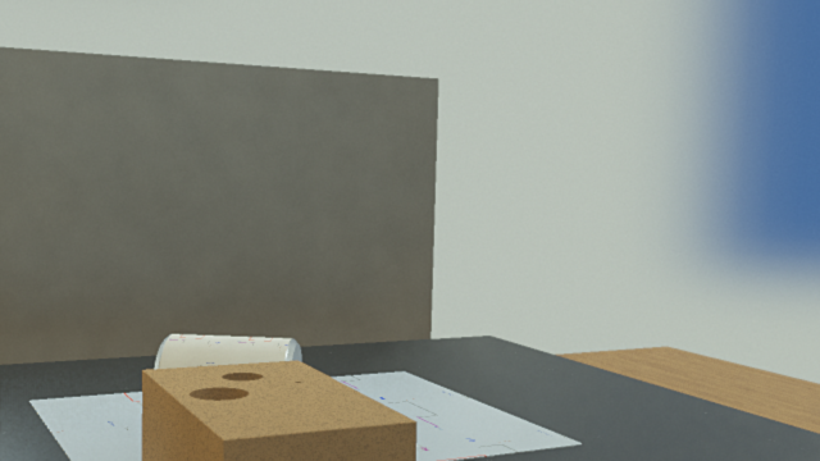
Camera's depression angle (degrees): 4
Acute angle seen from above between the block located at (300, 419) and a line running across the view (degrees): 63
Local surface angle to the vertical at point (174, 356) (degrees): 42
